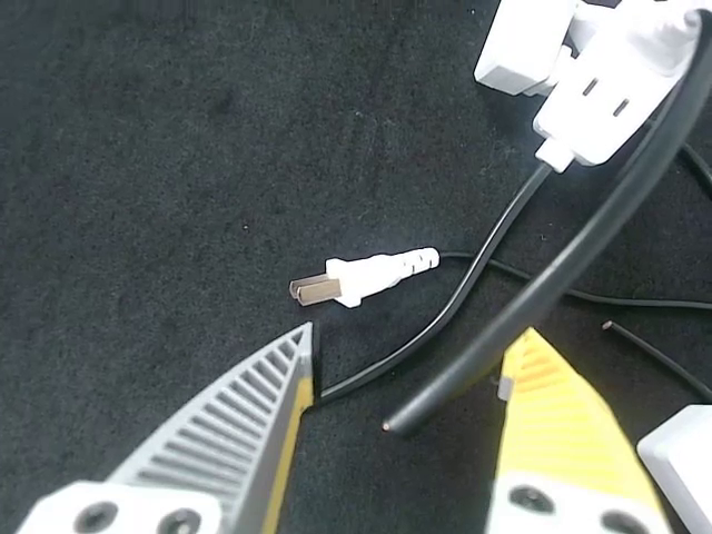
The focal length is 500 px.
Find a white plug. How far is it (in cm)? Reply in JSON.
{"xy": [347, 283], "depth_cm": 16.7}
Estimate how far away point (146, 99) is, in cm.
19.6
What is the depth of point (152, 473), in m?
0.082
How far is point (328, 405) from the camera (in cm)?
17.4
